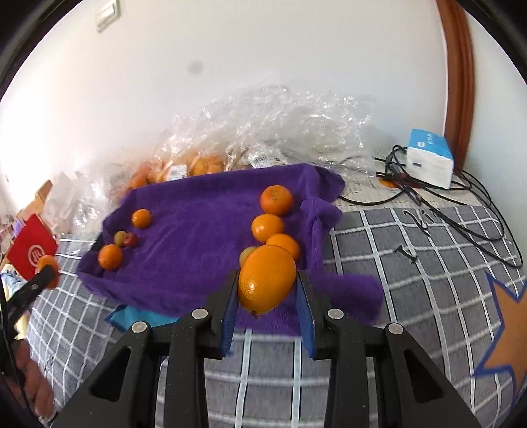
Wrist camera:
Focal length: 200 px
[request] Compared to 20 millimeters, is the yellowish fruit at pixel x=267, y=274 wider?
[reply] Yep.
[request] Estimate the distance between the camera and the yellowish fruit at pixel x=267, y=274. In mm, please.
[reply] 101 millimeters.
